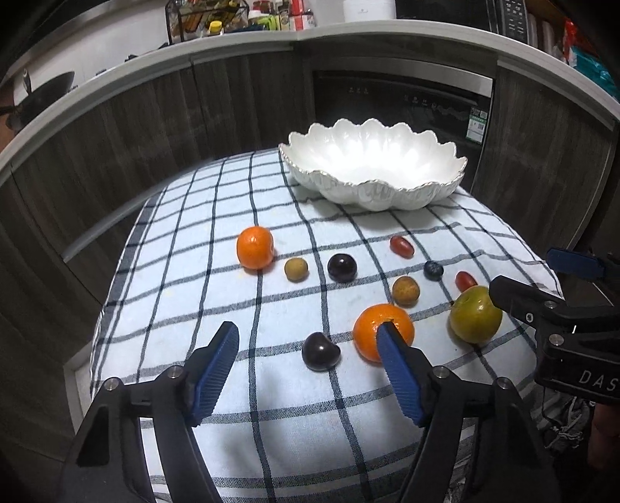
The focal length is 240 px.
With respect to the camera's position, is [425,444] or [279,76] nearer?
[425,444]

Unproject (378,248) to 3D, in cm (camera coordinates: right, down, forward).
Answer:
(8.0, -1.7, 26.0)

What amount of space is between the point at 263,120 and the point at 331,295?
0.718 meters

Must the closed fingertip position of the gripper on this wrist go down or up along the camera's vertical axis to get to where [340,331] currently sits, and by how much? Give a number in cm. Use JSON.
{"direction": "down", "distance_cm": 2.3}

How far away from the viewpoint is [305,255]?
26.1cm

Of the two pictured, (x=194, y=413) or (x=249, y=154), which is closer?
(x=194, y=413)

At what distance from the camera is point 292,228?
0.969ft

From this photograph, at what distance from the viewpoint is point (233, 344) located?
0.349ft

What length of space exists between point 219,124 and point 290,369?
0.712 metres

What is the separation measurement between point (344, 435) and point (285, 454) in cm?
4.4

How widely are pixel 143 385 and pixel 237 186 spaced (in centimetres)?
37.3

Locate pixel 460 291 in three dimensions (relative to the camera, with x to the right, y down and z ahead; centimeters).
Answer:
(15.6, 2.8, 20.4)

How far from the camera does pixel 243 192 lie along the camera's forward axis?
0.368 meters

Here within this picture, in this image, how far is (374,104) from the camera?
56.7cm

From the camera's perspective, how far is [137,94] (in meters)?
0.377

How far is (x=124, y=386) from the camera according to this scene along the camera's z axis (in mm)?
61

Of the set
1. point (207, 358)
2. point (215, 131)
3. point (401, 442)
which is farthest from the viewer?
point (215, 131)

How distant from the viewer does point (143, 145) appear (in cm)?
47.9

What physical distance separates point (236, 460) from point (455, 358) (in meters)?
0.190

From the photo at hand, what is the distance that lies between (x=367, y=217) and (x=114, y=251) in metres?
0.722

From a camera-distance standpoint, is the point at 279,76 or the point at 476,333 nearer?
the point at 476,333

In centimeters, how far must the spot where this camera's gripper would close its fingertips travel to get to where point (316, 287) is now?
10.0

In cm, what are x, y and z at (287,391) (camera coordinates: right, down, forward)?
(-1.4, 9.6, 16.0)

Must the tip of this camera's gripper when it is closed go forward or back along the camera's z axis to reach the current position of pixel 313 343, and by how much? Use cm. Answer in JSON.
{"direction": "forward", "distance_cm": 3.6}

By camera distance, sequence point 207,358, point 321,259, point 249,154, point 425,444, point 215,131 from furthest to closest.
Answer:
point 215,131, point 249,154, point 321,259, point 207,358, point 425,444

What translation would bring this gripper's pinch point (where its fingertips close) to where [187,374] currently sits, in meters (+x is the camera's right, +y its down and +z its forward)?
(-0.043, 0.005, -0.059)

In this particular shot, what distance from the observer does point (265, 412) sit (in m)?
0.148
